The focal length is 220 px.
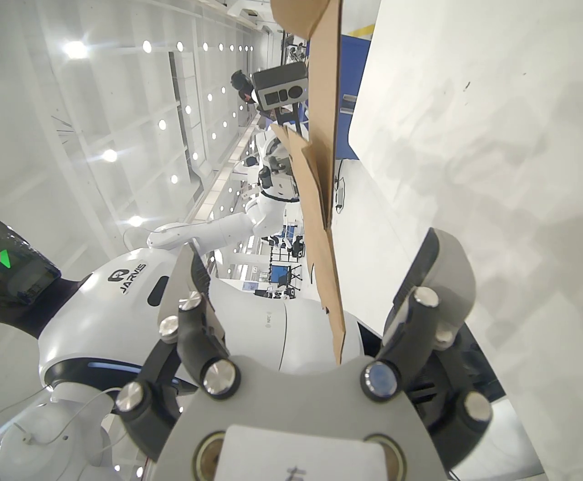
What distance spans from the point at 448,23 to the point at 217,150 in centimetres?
719.1

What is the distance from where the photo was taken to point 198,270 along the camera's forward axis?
0.101 m

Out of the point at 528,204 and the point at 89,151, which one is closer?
the point at 528,204

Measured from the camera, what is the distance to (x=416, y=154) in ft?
1.152

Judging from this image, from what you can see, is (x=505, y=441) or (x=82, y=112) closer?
(x=505, y=441)

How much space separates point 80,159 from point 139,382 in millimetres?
4722

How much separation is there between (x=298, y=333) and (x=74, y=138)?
4.581m

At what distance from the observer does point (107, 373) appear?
31.4cm

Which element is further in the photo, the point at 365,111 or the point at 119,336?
the point at 365,111

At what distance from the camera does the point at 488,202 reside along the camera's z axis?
0.225 m

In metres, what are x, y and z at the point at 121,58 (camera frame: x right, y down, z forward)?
(-3.192, -3.047, 3.488)

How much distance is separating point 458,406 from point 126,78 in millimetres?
5596

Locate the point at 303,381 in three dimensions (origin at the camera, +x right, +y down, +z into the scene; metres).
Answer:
(0.001, 0.041, 0.057)

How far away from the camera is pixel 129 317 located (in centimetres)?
34.4

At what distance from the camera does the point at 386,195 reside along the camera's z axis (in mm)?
427

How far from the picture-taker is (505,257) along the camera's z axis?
20.1 cm

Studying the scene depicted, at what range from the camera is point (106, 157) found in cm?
350.1
